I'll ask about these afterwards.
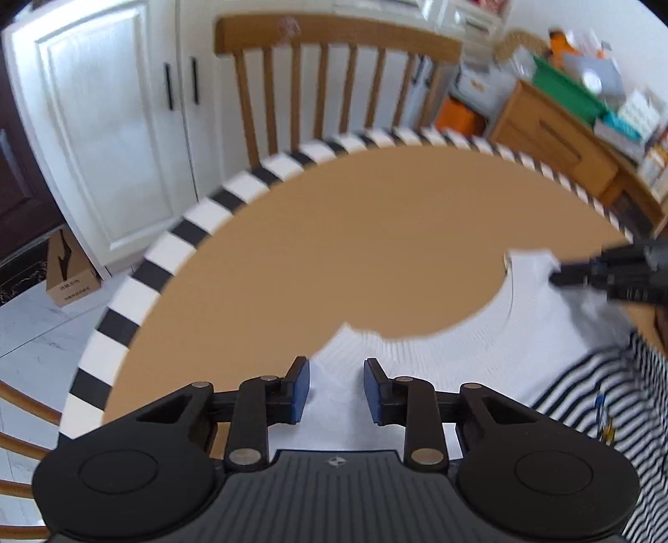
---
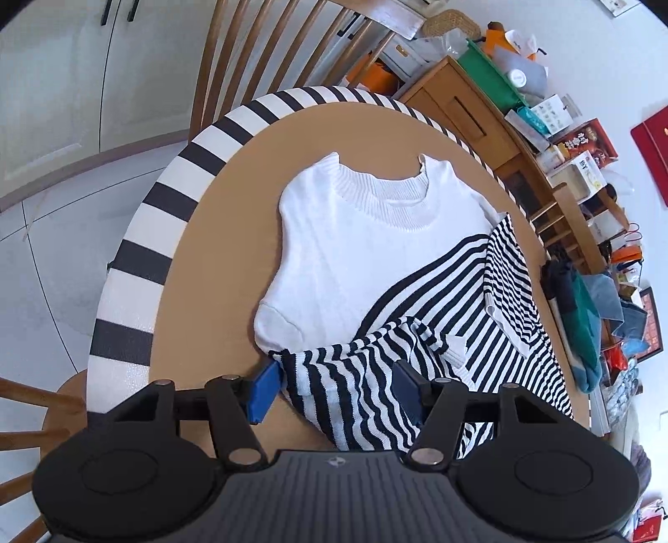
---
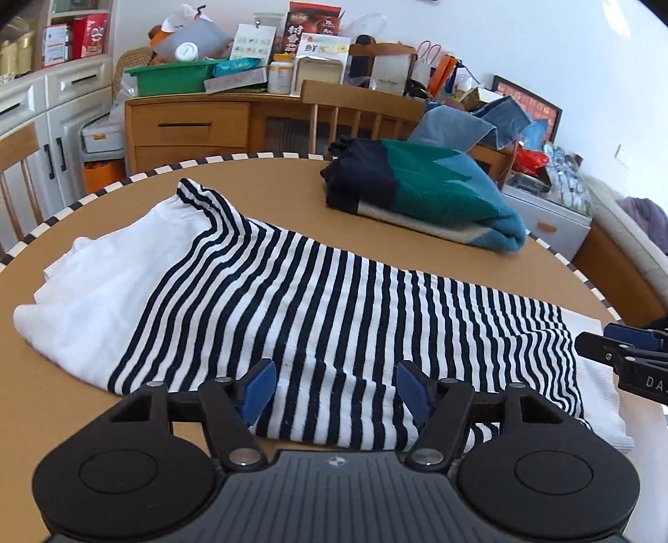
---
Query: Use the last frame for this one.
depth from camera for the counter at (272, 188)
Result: 16.3 in
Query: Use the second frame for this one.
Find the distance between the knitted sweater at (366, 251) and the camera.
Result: 9.8 in
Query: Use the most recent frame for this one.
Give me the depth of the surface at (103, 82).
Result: 31.9 in
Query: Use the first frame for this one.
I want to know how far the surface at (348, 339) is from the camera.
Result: 7.6 in
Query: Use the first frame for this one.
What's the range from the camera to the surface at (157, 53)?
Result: 19.3 in
